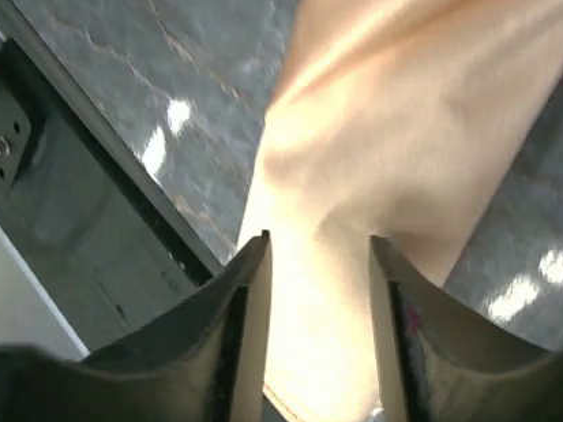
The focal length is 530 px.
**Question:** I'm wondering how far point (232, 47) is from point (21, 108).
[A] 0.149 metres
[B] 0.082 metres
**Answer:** A

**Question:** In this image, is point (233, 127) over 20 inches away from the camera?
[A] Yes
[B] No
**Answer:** B

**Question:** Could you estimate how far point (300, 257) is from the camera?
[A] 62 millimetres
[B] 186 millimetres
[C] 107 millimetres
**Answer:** B

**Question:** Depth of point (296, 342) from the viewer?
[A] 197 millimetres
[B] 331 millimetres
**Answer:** A

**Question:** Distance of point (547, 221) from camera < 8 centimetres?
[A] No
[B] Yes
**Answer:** A

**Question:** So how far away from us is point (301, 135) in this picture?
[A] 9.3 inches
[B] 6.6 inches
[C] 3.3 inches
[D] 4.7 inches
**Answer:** B

